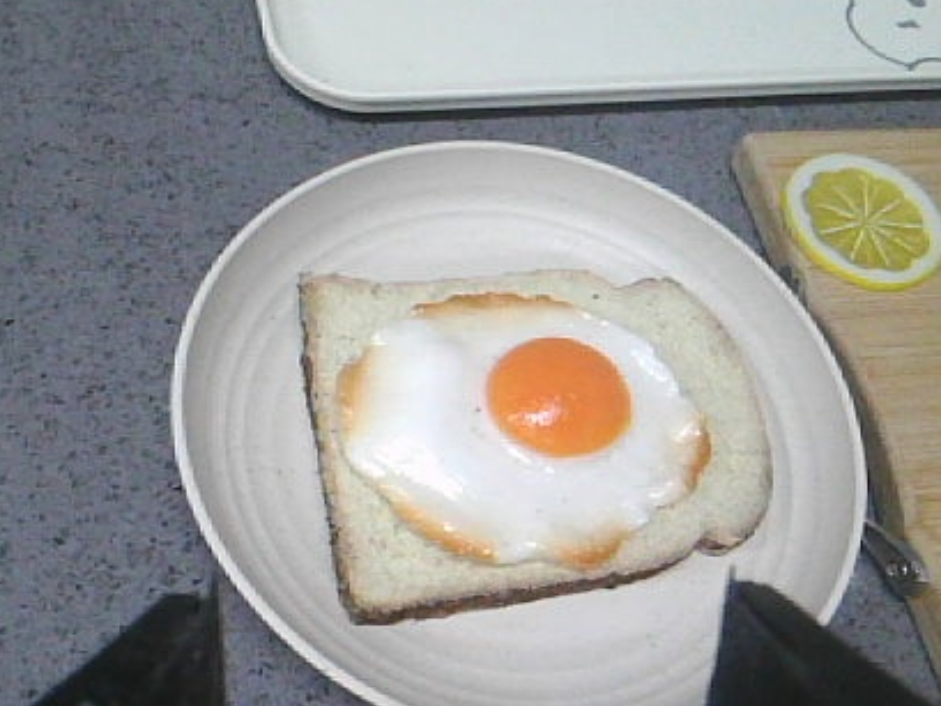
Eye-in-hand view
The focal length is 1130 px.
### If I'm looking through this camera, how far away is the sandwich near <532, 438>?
31.3 centimeters.

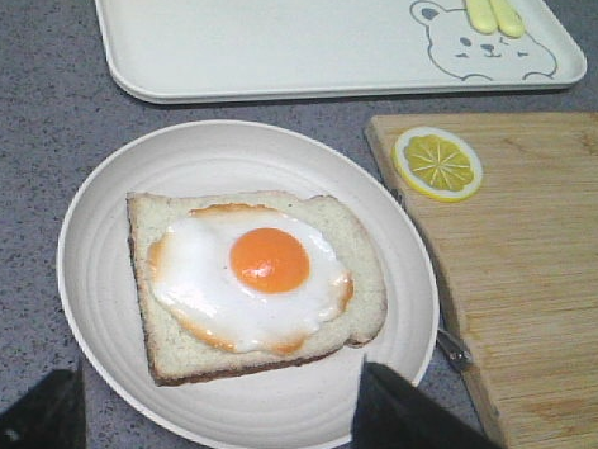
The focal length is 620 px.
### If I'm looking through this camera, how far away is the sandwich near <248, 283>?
31.3 centimeters.

